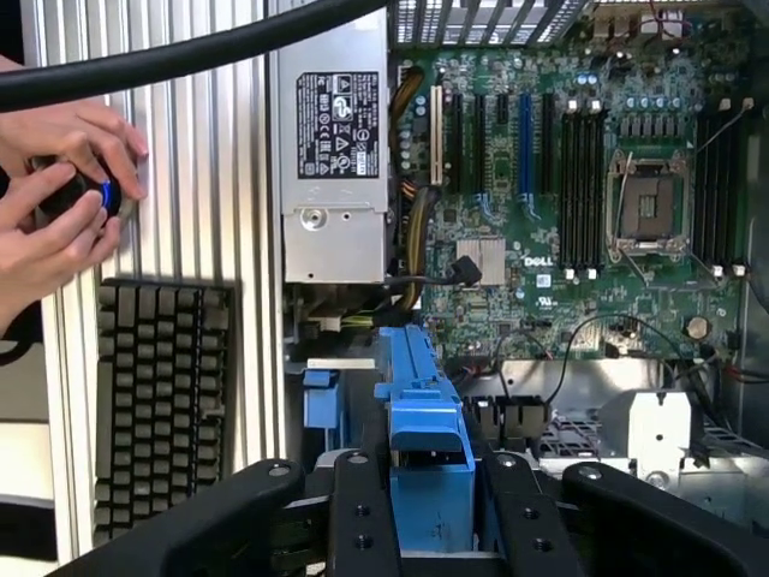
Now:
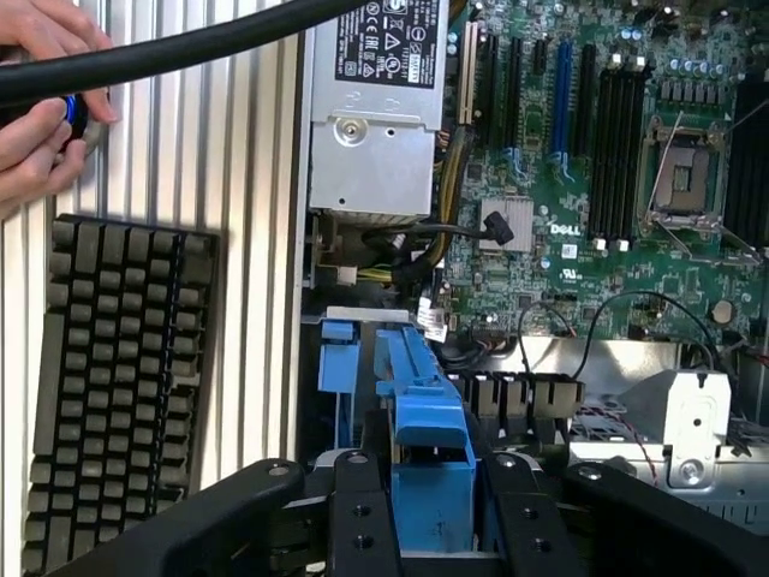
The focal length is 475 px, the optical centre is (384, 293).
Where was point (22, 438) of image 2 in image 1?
[87, 464]
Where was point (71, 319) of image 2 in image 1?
[118, 365]
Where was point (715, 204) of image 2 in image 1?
[683, 227]
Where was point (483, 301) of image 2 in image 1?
[466, 330]
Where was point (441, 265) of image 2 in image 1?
[417, 306]
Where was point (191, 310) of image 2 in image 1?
[212, 353]
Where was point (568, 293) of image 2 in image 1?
[545, 319]
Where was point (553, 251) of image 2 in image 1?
[528, 282]
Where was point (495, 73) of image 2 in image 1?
[462, 127]
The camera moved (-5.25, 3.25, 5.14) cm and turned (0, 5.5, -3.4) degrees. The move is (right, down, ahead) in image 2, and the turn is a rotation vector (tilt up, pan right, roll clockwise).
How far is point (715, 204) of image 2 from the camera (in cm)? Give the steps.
Same point in image 1: (683, 227)
Lens distortion: small
With the camera's turn undone = (683, 227) rotated by (0, -5.5, 3.4) degrees = (626, 246)
Disparity in x = 626 − 715 = -89 px
Pixels from centre = 626 − 384 = 242 px
Depth = (focal length × move right − pixels from centre × move ahead) / disparity = (475 × (-5.25) − 242 × 5.14) / (-89) = (-2493.75 − 1243.88) / (-89) = -3737.63 / (-89) = 42.0 cm
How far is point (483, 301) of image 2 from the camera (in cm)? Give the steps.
Same point in image 1: (466, 330)
Lens distortion: small
With the camera's turn undone = (466, 330) rotated by (0, -5.5, 3.4) degrees = (417, 333)
Disparity in x = 417 − 483 = -66 px
Pixels from centre = 417 − 384 = 33 px
Depth = (focal length × move right − pixels from centre × move ahead) / disparity = (475 × (-5.25) − 33 × 5.14) / (-66) = (-2493.75 − 169.62) / (-66) = -2663.37 / (-66) = 40.4 cm
